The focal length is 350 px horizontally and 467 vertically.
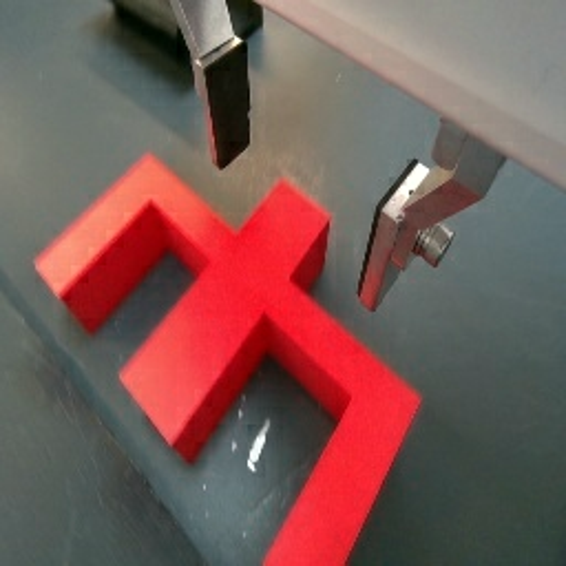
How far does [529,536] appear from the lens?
0.442 ft

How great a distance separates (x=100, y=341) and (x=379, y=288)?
5.34 inches

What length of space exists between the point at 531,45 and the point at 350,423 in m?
0.099

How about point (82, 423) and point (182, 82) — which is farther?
point (182, 82)

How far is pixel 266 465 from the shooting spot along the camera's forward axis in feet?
0.484

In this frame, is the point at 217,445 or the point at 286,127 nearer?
the point at 217,445

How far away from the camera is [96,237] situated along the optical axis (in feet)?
0.525

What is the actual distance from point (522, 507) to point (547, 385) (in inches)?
1.79

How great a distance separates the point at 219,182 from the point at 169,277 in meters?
0.057

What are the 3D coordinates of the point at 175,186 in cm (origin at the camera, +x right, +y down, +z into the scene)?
(-5.0, -3.6, 17.1)

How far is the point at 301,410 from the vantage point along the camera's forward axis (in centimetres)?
15.7

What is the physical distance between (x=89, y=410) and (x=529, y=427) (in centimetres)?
19.2

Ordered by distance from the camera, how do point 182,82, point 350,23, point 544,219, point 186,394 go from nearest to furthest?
point 350,23
point 186,394
point 544,219
point 182,82

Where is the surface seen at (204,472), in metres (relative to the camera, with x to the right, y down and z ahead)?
(-0.031, 0.061, 0.147)

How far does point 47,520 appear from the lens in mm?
114

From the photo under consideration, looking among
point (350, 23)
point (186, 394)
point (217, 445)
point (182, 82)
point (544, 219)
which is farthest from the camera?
point (182, 82)

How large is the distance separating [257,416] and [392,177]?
0.135 meters

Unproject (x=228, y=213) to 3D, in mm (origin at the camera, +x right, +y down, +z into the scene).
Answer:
(-28, -31, 203)

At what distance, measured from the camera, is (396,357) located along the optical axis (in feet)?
0.543

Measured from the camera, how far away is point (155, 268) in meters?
0.189

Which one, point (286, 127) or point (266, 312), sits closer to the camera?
point (266, 312)

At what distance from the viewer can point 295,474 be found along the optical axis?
0.146 meters

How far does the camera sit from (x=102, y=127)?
0.776ft
